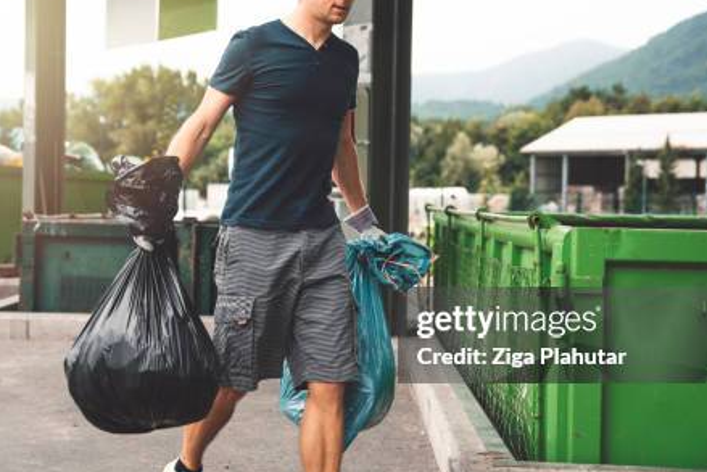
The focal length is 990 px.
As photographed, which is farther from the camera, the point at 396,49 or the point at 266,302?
the point at 396,49

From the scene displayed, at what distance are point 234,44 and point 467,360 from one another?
3291mm

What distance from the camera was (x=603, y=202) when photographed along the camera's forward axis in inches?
2505

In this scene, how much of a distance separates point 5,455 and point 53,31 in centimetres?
637

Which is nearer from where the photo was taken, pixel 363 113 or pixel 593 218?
pixel 593 218

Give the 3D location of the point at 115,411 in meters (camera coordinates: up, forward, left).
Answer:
(-0.55, 3.06, 0.74)

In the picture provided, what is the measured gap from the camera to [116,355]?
3.03 meters

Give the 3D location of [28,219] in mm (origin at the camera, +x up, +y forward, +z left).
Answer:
(133, 8144, 2703)

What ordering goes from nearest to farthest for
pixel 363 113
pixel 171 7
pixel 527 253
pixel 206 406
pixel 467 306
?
pixel 206 406 < pixel 527 253 < pixel 467 306 < pixel 363 113 < pixel 171 7

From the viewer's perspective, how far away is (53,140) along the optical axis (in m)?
10.2

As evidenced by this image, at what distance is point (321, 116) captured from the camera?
3.15 meters

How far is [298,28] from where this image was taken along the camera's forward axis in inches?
123

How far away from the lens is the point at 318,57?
3.13 metres

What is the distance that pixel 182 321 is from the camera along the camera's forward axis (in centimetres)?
310

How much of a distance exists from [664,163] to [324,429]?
55273 millimetres

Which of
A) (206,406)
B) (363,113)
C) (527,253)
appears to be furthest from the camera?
(363,113)

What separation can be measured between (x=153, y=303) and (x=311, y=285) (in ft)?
1.65

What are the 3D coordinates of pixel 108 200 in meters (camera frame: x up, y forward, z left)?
(0.11, 3.11, 0.77)

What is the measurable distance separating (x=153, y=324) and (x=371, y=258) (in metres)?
0.79

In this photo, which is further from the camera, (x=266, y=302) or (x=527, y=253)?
(x=527, y=253)

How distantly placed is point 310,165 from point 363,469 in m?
1.84

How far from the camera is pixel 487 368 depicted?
5196mm

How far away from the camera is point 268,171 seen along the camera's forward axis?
313cm
